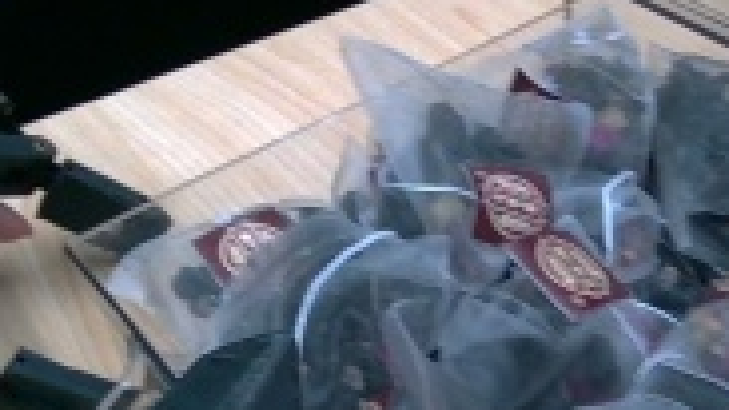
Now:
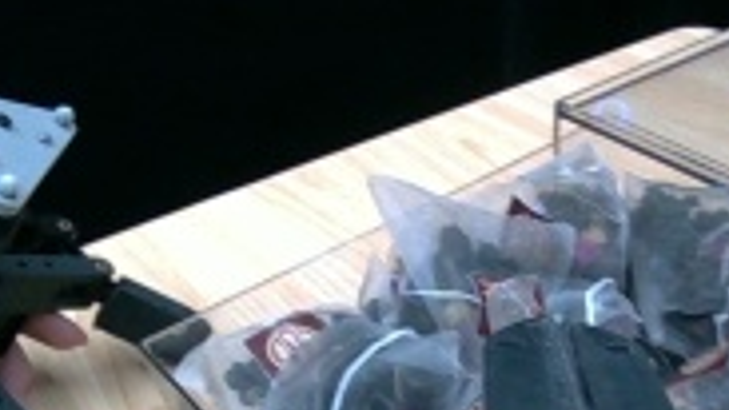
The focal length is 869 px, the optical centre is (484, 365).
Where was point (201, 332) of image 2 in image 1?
[142, 229]
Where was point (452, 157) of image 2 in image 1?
[442, 26]
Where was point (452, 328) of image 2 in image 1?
[441, 230]
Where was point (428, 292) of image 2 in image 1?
[413, 185]
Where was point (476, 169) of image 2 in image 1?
[469, 38]
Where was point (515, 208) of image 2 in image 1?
[519, 83]
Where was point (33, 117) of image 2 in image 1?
out of view
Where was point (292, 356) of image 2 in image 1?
[250, 260]
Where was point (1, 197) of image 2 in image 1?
out of view
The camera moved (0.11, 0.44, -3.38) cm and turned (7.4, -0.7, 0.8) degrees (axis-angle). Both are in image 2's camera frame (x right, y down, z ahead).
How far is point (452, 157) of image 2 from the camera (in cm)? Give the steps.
In image 1: (442, 26)
Lens distortion: small
With the camera's turn undone = (442, 26) rotated by (-7.4, 0.7, -0.8) degrees = (450, 150)
Disparity in y = 150 - 157 = -7 px, too small to triangulate
Estimated depth ≈ 47.4 cm
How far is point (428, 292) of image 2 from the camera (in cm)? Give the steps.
In image 1: (413, 185)
Lens distortion: small
With the camera's turn undone = (413, 185) rotated by (-7.4, 0.7, -0.8) degrees = (423, 301)
Disparity in y = 301 - 292 = 9 px, too small to triangulate
Estimated depth ≈ 21.2 cm
